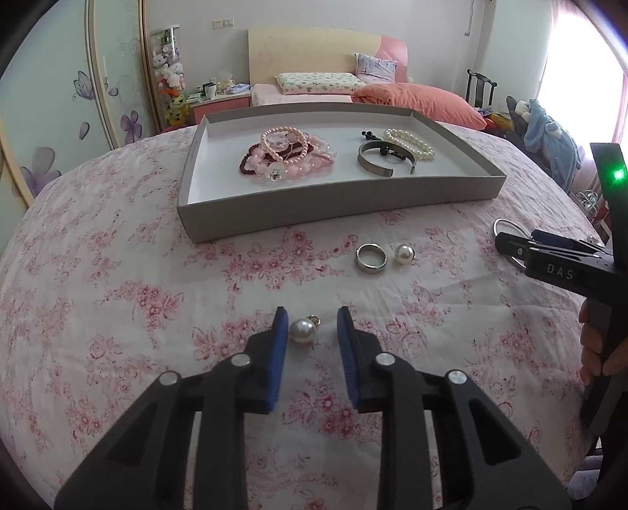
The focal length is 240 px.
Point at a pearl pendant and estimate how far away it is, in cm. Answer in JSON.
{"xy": [302, 331], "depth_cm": 11.7}
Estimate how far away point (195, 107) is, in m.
1.412
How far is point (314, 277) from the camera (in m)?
0.149
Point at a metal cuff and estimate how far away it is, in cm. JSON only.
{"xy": [382, 159], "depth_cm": 25.0}
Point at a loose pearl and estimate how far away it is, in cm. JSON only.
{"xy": [403, 253], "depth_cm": 15.4}
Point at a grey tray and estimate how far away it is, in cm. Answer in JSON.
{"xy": [341, 200], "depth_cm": 16.7}
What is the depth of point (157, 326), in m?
0.119
